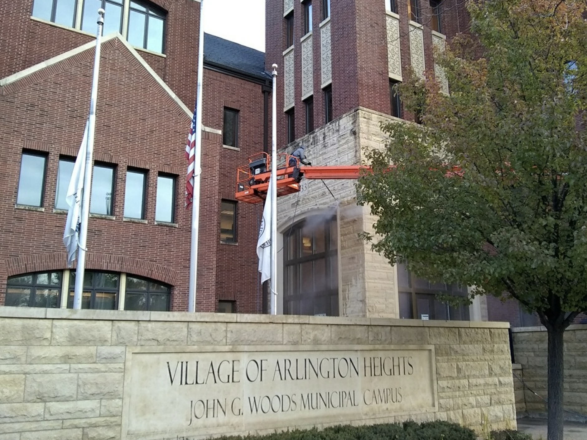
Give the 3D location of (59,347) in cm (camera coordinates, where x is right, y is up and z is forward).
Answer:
(-298, -162, 691)

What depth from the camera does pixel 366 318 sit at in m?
10.0

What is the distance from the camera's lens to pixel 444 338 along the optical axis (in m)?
11.4

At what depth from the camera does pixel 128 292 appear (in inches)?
646

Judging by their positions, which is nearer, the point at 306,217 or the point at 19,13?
the point at 19,13

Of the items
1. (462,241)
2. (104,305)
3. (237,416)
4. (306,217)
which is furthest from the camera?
(306,217)

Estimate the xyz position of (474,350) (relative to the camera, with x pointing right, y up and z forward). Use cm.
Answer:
(400, -288, 1193)

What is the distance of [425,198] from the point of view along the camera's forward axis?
10284mm

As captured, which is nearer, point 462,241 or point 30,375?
point 30,375

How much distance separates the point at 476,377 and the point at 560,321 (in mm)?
2506

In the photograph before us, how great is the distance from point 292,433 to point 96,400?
287cm

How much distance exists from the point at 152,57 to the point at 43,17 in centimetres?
372

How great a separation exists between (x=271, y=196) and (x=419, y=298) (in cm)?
826

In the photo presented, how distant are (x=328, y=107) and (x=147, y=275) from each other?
929cm

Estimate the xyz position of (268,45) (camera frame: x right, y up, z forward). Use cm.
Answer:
(-116, 805, 2498)

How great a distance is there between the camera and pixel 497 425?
11.9 metres

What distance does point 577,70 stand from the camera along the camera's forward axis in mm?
9995

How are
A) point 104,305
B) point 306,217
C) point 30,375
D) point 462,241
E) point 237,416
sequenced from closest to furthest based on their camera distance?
point 30,375 < point 237,416 < point 462,241 < point 104,305 < point 306,217

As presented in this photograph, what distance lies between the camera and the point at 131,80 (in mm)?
17514

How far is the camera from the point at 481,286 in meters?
10.6

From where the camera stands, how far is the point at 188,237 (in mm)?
17561

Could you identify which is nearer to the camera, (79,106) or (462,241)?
(462,241)

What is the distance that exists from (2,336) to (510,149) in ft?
26.5
